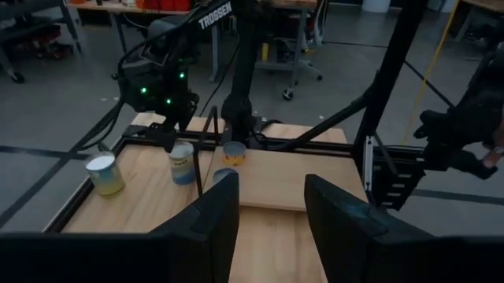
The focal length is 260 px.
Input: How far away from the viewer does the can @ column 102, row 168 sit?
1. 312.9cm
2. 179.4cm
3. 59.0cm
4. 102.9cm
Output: 3
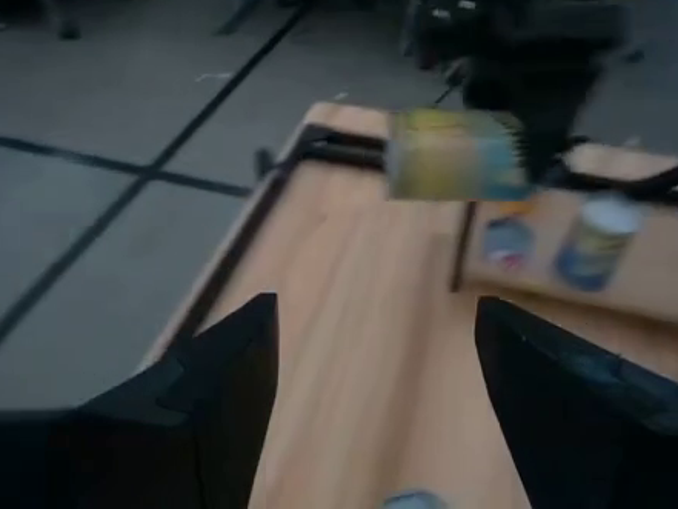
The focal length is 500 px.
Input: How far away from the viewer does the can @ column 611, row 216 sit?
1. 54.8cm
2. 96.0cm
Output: 1
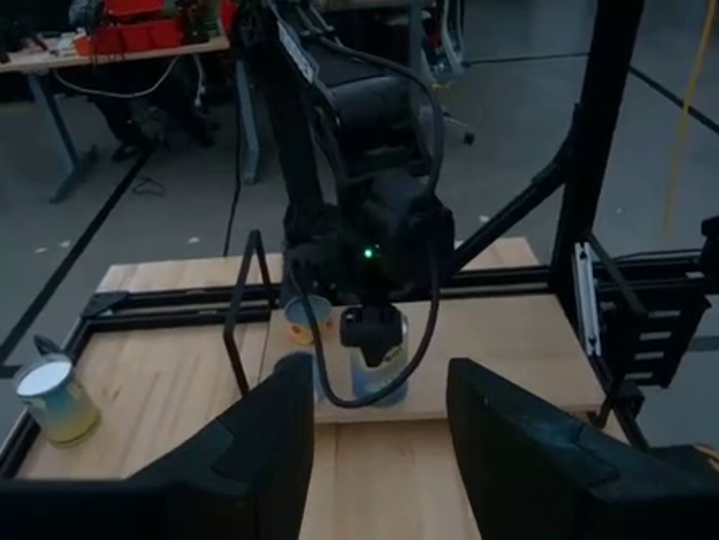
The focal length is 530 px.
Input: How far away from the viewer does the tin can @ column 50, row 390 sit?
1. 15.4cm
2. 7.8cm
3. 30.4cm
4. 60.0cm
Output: 4
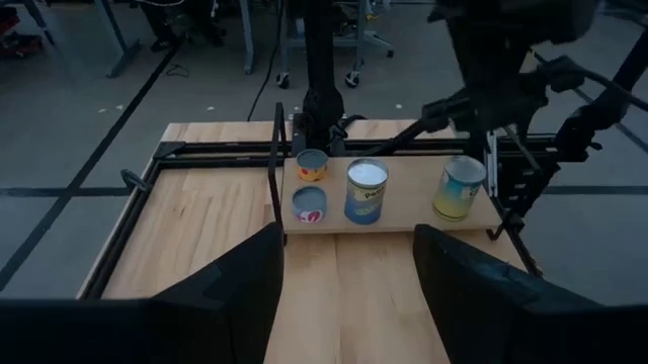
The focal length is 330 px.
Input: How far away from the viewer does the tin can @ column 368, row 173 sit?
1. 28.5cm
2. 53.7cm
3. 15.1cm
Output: 2
